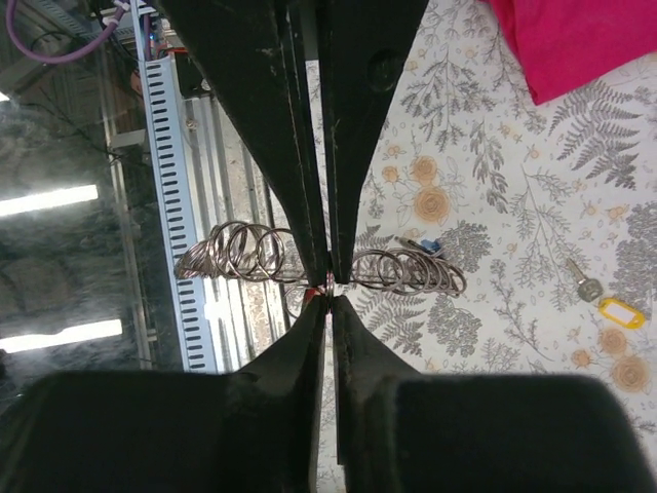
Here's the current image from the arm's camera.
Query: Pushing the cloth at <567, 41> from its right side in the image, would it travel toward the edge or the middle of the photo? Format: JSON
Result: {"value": "the middle"}
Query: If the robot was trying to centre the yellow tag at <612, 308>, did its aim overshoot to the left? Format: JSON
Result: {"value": "yes"}
